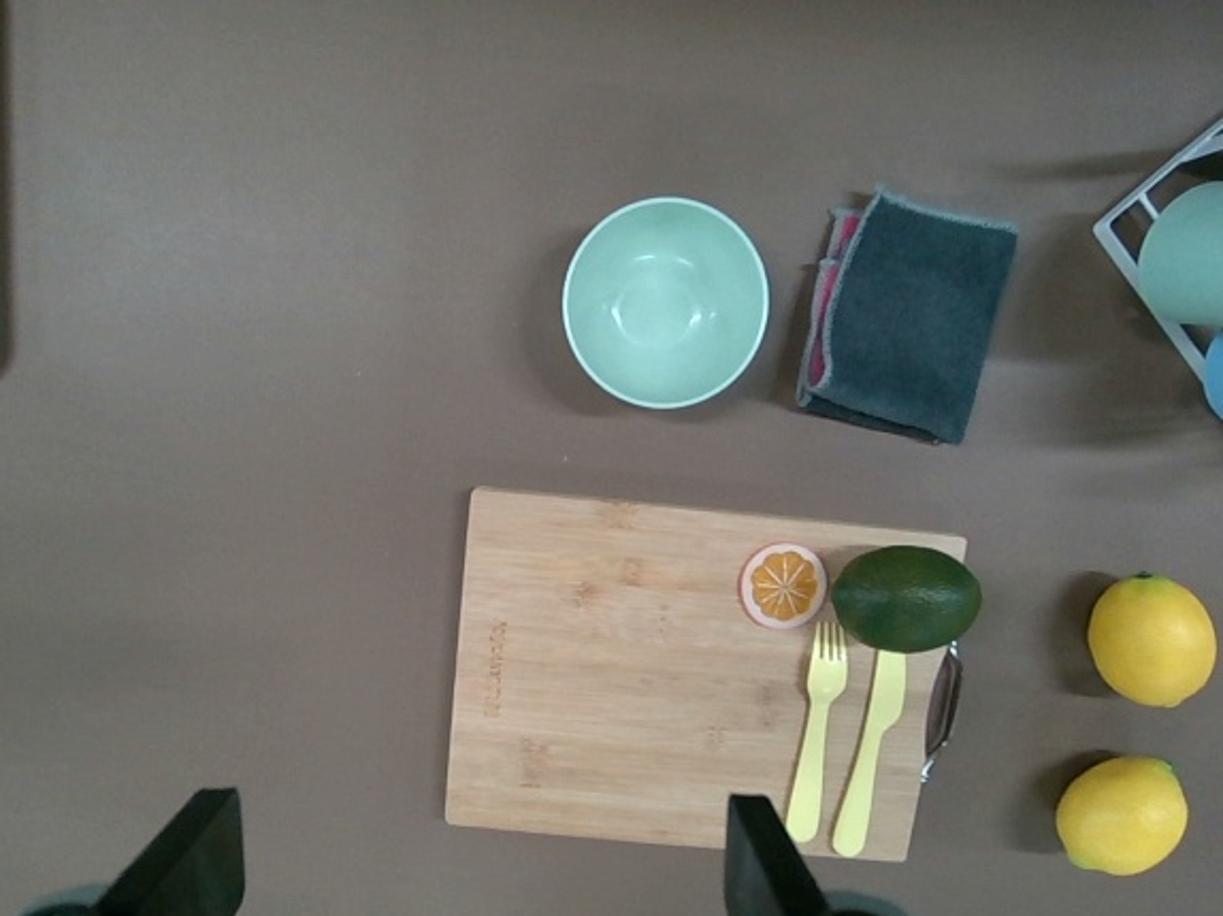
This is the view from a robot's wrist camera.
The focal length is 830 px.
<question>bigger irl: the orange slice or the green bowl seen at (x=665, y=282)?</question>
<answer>the green bowl</answer>
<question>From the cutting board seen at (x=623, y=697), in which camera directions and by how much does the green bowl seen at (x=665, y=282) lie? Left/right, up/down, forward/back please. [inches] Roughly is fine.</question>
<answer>right 1 in, up 11 in, back 2 in</answer>
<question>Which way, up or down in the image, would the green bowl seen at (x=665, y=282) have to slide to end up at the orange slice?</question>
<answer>down</answer>
